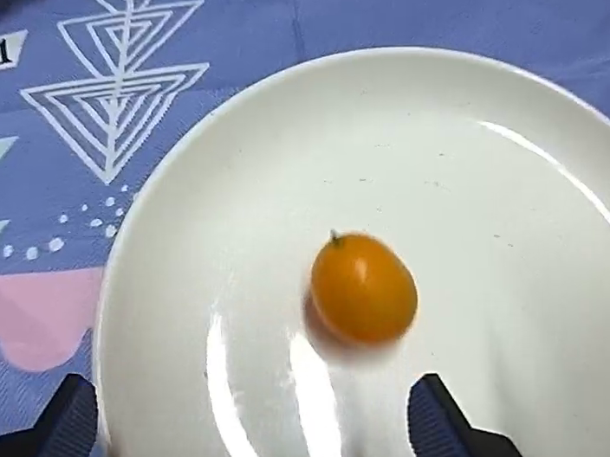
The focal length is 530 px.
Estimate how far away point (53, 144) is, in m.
0.254
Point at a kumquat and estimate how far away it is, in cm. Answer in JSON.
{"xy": [363, 301], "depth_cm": 16.6}
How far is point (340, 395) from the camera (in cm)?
18.5
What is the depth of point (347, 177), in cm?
22.3
